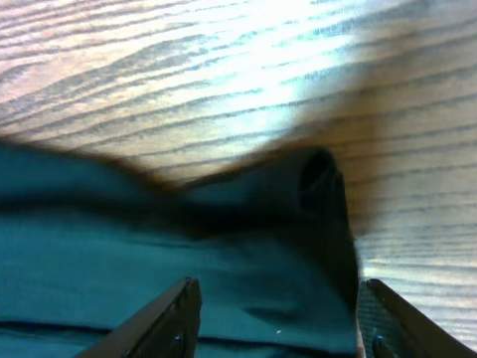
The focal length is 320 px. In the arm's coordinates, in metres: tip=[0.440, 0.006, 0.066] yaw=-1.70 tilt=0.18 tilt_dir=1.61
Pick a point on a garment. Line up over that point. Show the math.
Garment: at (83, 242)
Spot straight below the gripper: (304, 188)
Gap right in the image ≈ -0.141 m
Gap up in the image ≈ -0.056 m
Image right, in the arm's axes = (cos(yaw), sin(yaw)) = (cos(-1.70), sin(-1.70)) = (-0.129, -0.992)
Image up, in the arm's axes = (-sin(yaw), cos(yaw)) = (0.992, -0.129)
Move = gap right × image right + gap up × image up = -0.141 × (-0.129, -0.992) + (-0.056) × (0.992, -0.129) = (-0.037, 0.147) m
Target = tip + move = (0.440, 0.006) + (-0.037, 0.147) = (0.403, 0.153) m
Length of the move = √((-0.037)² + 0.147²) = 0.152 m
Lined up to begin with (within 0.02 m)? 0.152 ≥ 0.02, so no
